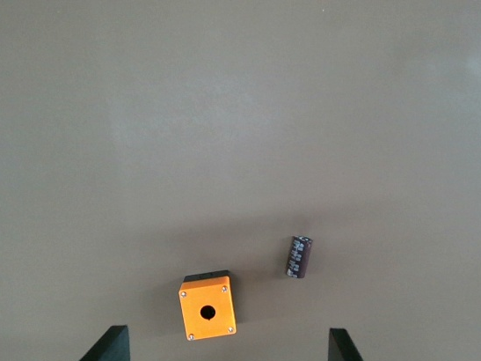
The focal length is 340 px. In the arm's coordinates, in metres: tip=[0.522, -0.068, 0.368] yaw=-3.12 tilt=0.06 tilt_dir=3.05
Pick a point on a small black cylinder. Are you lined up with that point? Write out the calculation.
Small black cylinder: pixel (300, 251)
Where the gripper would land: (230, 221)
Gap right in the image ≈ 0.106 m
Gap up in the image ≈ -0.044 m
Image right, in the arm's axes = (cos(yaw), sin(yaw)) = (cos(-3.12), sin(-3.12)) = (-1.000, -0.022)
Image up, in the arm's axes = (-sin(yaw), cos(yaw)) = (0.022, -1.000)
Move = gap right * image right + gap up * image up = 0.106 * (-1.000, -0.022) + (-0.044) * (0.022, -1.000) = (-0.107, 0.042) m
Target = tip + move = (0.522, -0.068) + (-0.107, 0.042) = (0.415, -0.026) m
Length of the move = sqrt((-0.107)^2 + 0.042^2) = 0.115 m
Lined up (within 0.02 m)? 0.115 >= 0.02, so no
